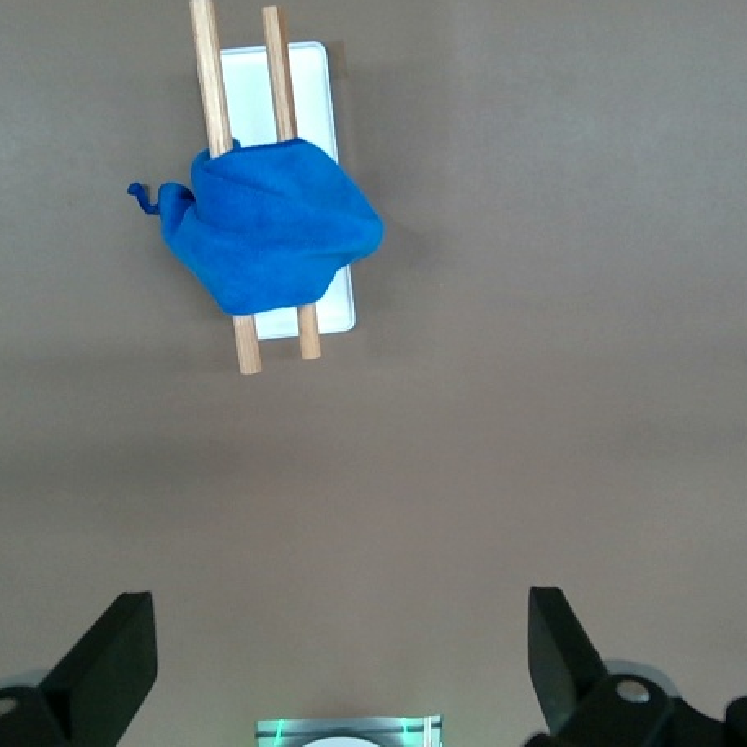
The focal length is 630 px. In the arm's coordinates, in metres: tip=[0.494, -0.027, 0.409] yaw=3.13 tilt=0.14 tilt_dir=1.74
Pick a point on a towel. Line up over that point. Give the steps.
Towel: pixel (268, 225)
Spot straight below the gripper: (361, 328)
Offset right in the image ≈ -0.057 m
Offset up in the image ≈ 0.093 m
Image right, in the arm's axes = (cos(yaw), sin(yaw)) = (cos(3.13), sin(3.13)) = (-1.000, 0.012)
Image up, in the arm's axes = (-sin(yaw), cos(yaw)) = (-0.012, -1.000)
Move = offset right × image right + offset up × image up = -0.057 × (-1.000, 0.012) + 0.093 × (-0.012, -1.000) = (0.056, -0.094) m
Target = tip + move = (0.494, -0.027) + (0.056, -0.094) = (0.550, -0.121) m
Length of the move = √(0.056² + (-0.094)²) = 0.109 m
Lined up to begin with (within 0.02 m)? 0.109 ≥ 0.02, so no
